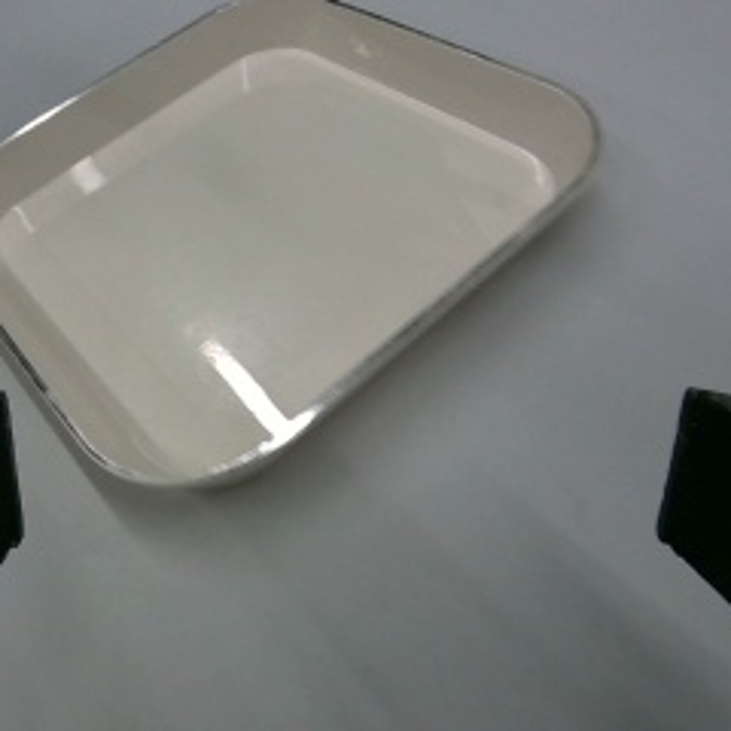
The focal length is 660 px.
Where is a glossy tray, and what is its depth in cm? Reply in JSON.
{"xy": [229, 223], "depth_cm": 19.2}
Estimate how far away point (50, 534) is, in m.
0.15
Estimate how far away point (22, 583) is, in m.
0.14
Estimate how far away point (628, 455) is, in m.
0.13
